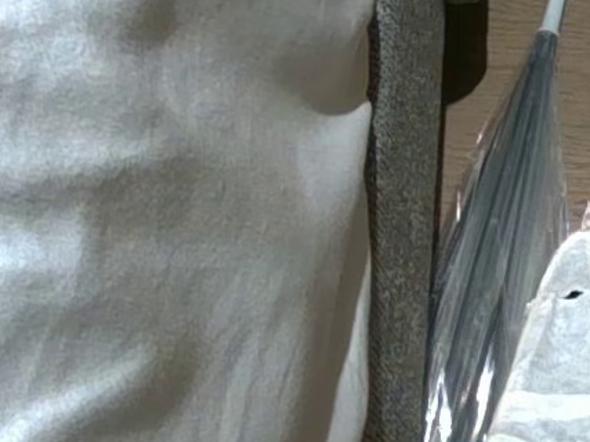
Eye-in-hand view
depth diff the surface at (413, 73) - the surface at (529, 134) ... -224 mm
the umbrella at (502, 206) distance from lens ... 696 mm
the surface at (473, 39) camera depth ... 775 mm
